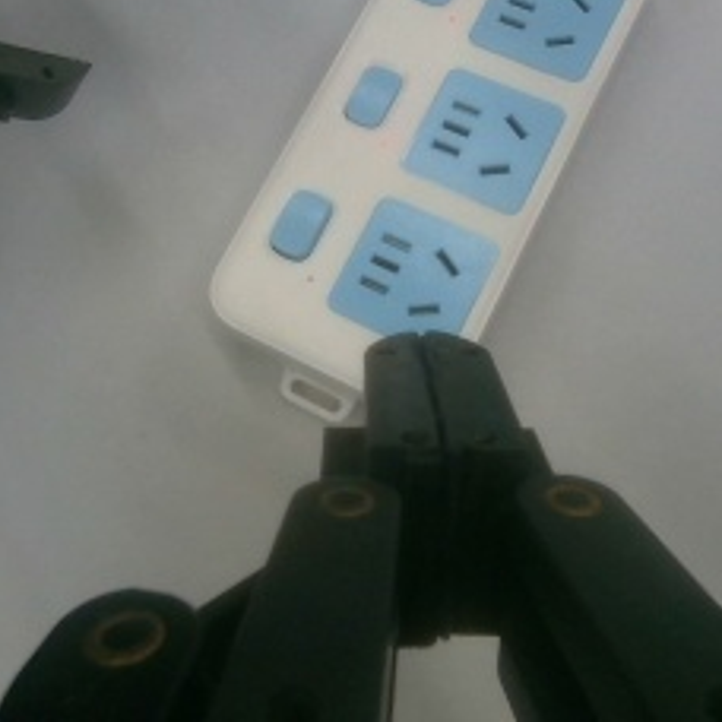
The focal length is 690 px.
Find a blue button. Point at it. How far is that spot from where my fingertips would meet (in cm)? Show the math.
Where the fingertips would meet: at (414, 382), depth ≈ 11.2 cm
Blue button: at (302, 223), depth ≈ 18.1 cm
Ahead = object depth − fingertip depth = 18.1 − 11.2 = 6.9 cm
Right of the fingertips ≈ -2.4 cm
Down from the fingertips ≈ -3.8 cm
Straight-line distance = √(ahead² + right² + down²) = √(6.9² + (-2.4)² + (-3.8)²) = 8.2 cm
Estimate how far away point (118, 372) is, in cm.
20.9
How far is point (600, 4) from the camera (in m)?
0.188
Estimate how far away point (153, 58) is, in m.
0.232
